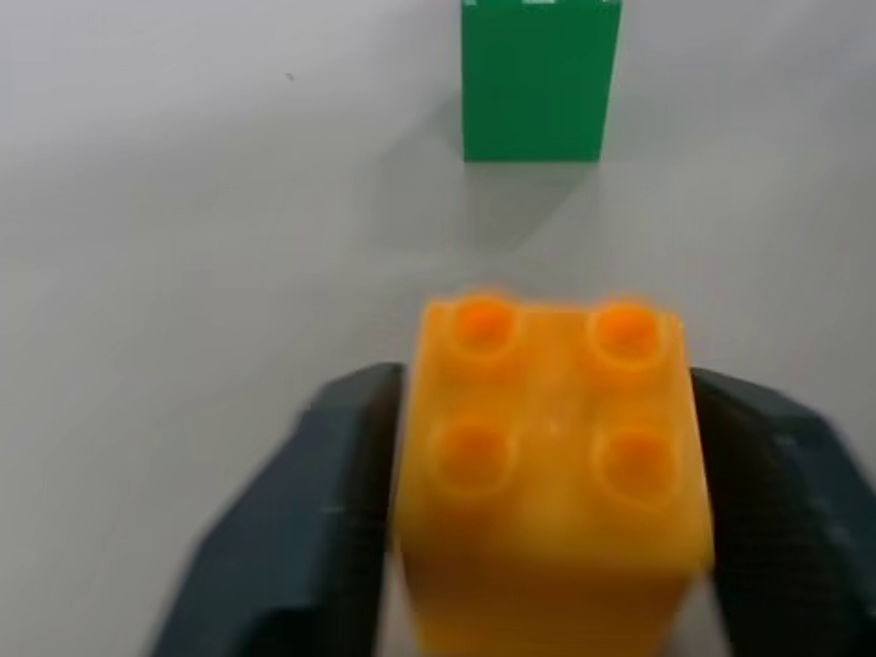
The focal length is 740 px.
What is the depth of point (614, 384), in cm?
8.3
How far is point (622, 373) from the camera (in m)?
0.08
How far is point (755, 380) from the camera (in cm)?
11.4
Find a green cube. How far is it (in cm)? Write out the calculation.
Pixel: (541, 0)
Endpoints: (463, 38), (616, 38)
Apparent size = 616 - 463 = 153 px
Actual size ~ 3.0 cm
Distance from the camera = focal length * actual size / apparent size = 740 * 3.0 / 153 = 14.5 cm
